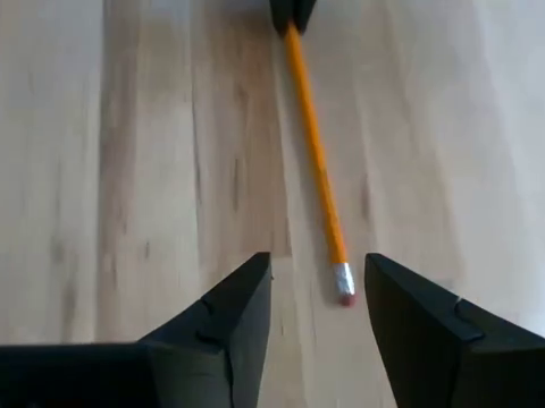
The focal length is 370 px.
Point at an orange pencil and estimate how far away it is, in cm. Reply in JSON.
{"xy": [338, 253], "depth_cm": 18.3}
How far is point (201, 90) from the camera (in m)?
0.192
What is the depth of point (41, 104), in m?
0.175
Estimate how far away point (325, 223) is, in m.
0.186
